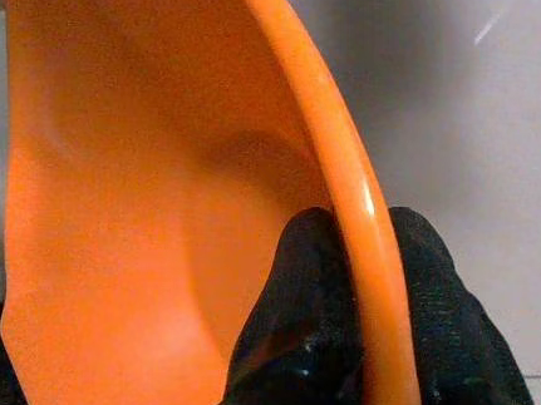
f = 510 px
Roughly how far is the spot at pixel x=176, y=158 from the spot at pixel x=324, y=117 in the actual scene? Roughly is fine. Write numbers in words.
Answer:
One hundred seventeen millimetres.
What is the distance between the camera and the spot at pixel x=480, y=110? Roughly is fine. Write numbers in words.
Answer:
Six hundred thirty-six millimetres.
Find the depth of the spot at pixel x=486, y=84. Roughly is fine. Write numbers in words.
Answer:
Six hundred thirty-seven millimetres.
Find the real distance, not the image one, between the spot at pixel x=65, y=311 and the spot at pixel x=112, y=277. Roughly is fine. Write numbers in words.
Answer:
Twenty-two millimetres.
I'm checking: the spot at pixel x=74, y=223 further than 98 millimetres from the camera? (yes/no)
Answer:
Yes.
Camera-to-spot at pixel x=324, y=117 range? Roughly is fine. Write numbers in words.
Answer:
Sixty-five millimetres.
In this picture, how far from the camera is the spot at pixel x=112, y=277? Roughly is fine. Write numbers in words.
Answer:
One hundred ninety-nine millimetres.
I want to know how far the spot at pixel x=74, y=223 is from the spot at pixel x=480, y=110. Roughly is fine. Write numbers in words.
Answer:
Five hundred seventy-two millimetres.
